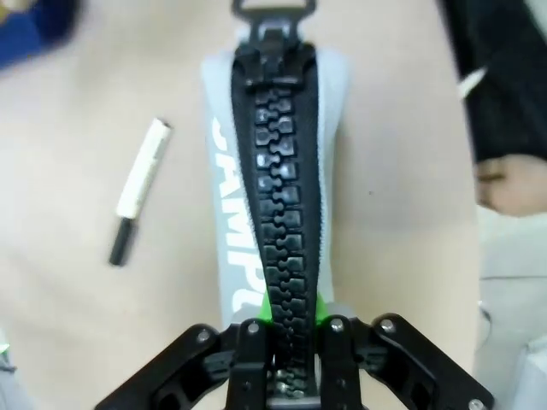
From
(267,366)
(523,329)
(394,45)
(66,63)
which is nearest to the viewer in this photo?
(267,366)

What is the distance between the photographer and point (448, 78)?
22.5 cm

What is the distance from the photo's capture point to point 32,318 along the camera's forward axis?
286mm

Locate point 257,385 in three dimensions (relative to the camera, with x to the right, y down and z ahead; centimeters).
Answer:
(-0.5, 5.0, 8.0)

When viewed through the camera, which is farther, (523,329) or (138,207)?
(523,329)

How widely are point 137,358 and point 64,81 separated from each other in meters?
0.299

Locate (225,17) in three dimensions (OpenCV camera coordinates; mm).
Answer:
(-43, -171, 235)

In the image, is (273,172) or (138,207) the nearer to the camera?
(273,172)

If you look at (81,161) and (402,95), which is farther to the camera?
(81,161)

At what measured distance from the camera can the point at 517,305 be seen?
97.1 centimetres

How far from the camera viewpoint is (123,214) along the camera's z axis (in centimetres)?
25.5

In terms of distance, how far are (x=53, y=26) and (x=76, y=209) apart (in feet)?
0.639

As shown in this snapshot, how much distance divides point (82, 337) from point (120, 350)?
0.175 ft

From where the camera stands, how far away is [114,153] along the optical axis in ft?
0.838

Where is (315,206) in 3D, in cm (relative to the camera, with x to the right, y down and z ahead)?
(1.3, -0.2, 9.7)

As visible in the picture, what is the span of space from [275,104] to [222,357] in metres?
0.085

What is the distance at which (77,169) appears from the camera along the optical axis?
261 millimetres

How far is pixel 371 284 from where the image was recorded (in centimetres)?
24.4

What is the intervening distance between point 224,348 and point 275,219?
4.8 cm

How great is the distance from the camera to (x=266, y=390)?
79mm

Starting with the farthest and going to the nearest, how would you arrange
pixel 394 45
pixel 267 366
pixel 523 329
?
pixel 523 329
pixel 394 45
pixel 267 366

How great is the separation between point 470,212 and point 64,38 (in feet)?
1.473

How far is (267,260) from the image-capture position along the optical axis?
0.333ft
